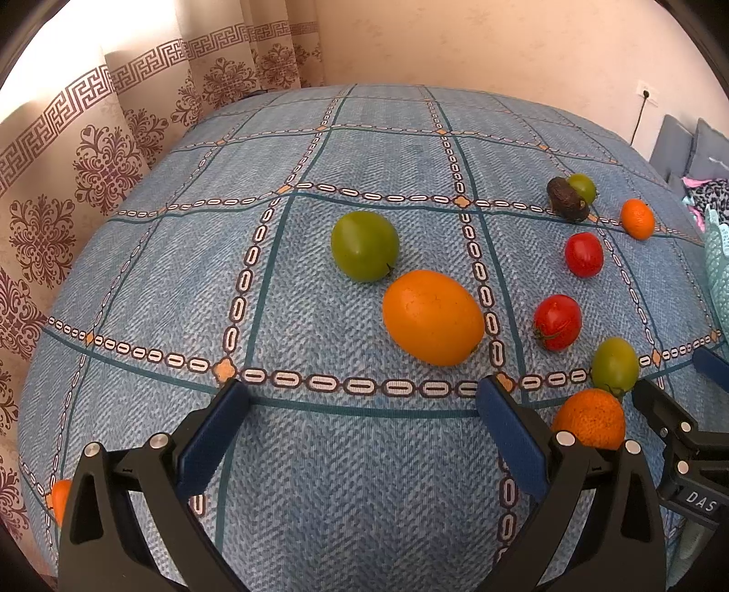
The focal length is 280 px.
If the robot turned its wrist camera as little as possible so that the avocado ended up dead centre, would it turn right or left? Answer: right
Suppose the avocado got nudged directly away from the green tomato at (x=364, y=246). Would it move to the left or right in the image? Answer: right
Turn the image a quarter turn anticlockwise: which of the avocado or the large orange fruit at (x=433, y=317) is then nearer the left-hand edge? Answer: the avocado
